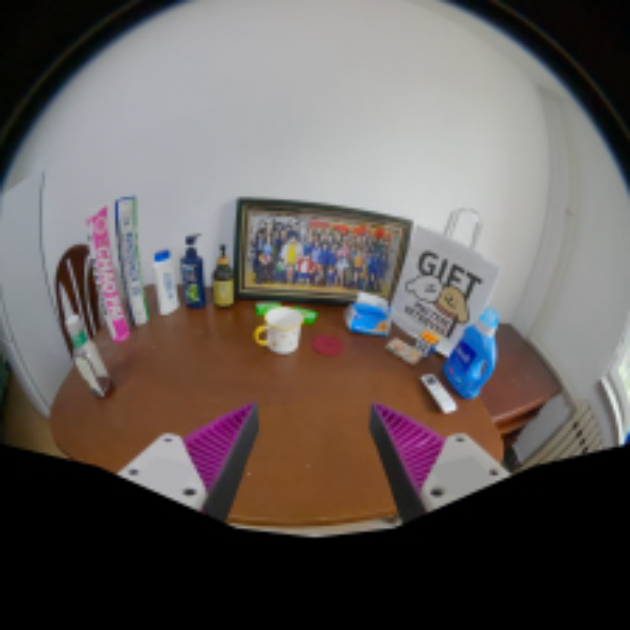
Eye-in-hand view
the white mug @ (282, 327) breadth	92mm
Euclidean distance the blue bottle @ (471, 364) to the gift bag @ (445, 285)	246mm
the white mug @ (282, 327) z distance from camera	576mm
more remote of the dark bottle @ (223, 279) and the blue bottle @ (471, 364)	the dark bottle
the white bottle @ (164, 271) depth value	622mm
